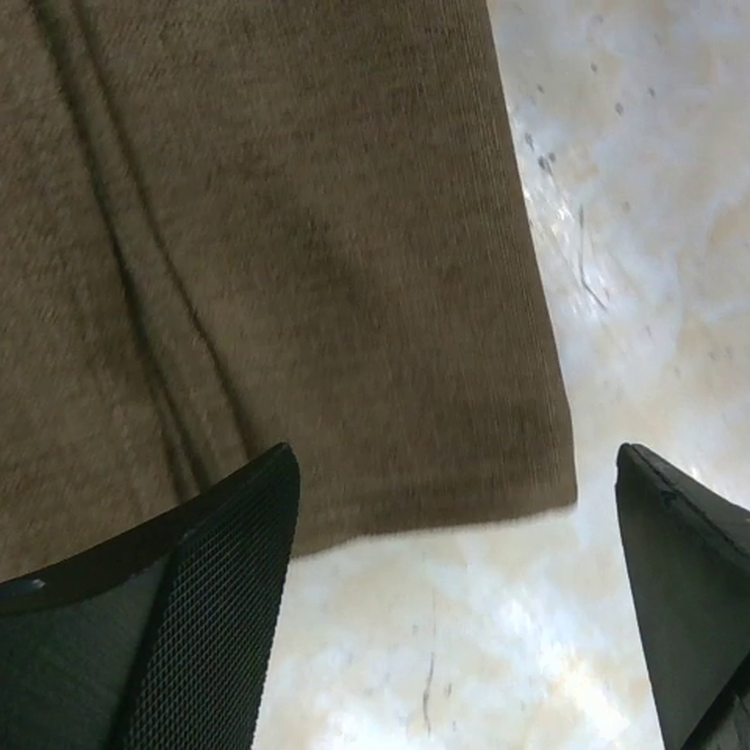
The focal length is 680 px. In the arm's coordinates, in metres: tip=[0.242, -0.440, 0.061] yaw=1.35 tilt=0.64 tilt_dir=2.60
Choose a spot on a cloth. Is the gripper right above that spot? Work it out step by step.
Cloth: at (158, 249)
Going straight down, the gripper lands at: (428, 414)
Gap right in the image ≈ -0.064 m
Gap up in the image ≈ 0.044 m
Image right, in the arm's axes = (cos(yaw), sin(yaw)) = (cos(1.35), sin(1.35)) = (0.219, 0.976)
Image up, in the arm's axes = (-sin(yaw), cos(yaw)) = (-0.976, 0.219)
Move = gap right × image right + gap up × image up = -0.064 × (0.219, 0.976) + 0.044 × (-0.976, 0.219) = (-0.057, -0.053) m
New position = tip + move = (0.242, -0.440) + (-0.057, -0.053) = (0.185, -0.493) m
Length of the move = √((-0.057)² + (-0.053)²) = 0.078 m
Lined up (within 0.02 m)? 0.078 ≥ 0.02, so no
